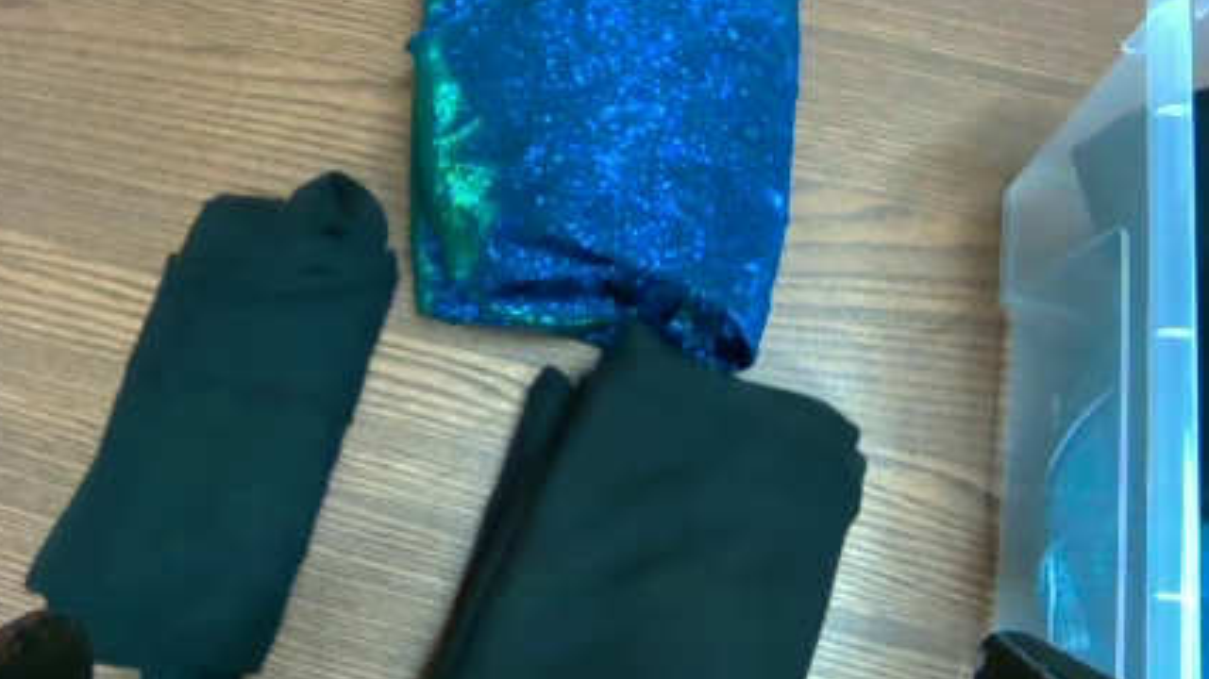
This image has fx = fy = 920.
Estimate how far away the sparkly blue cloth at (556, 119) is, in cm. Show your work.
Real span ≈ 15.9 cm
Edges: (418, 108), (790, 138)
Span in pixels = sqrt((790 - 418)^2 + (138 - 108)^2) = 373 px
Distance from the camera = focal length * real span / span in pixels = 920 * 15.9 / 373 = 39.2 cm
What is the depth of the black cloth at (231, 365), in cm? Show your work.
Real span ≈ 18.9 cm
Edges: (140, 670), (281, 201)
Span in pixels = sqrt((281 - 140)^2 + (670 - 201)^2) = 490 px
Distance from the camera = focal length * real span / span in pixels = 920 * 18.9 / 490 = 35.5 cm
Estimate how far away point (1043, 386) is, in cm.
37.2
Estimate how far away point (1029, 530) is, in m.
0.37
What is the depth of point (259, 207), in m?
0.39
